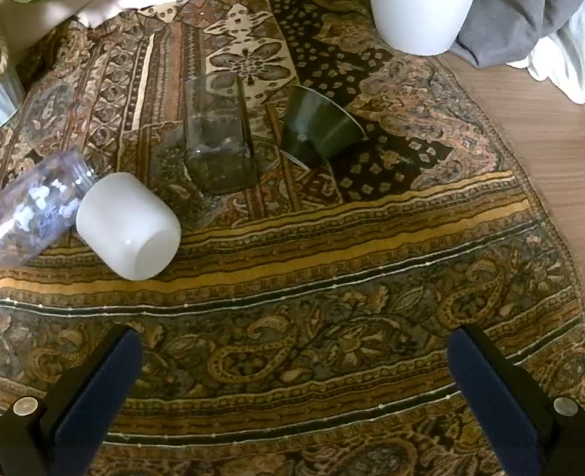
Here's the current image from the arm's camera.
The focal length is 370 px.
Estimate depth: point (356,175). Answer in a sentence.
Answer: I'd estimate 319 mm.
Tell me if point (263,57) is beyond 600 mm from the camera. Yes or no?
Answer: no
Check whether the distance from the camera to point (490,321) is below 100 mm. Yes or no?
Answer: no
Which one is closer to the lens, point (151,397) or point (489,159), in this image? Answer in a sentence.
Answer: It looks like point (151,397) is nearer.
